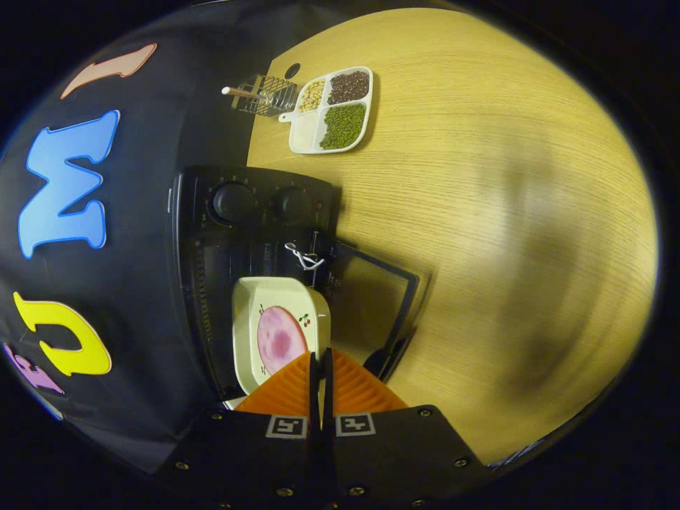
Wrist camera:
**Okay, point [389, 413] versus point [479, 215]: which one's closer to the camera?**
That would be point [389, 413].

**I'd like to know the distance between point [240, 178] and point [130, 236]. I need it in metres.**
Estimated: 0.389 m.

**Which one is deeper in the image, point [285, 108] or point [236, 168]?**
My answer is point [285, 108].

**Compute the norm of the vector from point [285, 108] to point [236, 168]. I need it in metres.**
It's about 0.232 m.

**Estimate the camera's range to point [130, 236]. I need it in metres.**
I'd say 0.326 m.

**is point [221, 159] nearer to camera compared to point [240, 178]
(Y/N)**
N

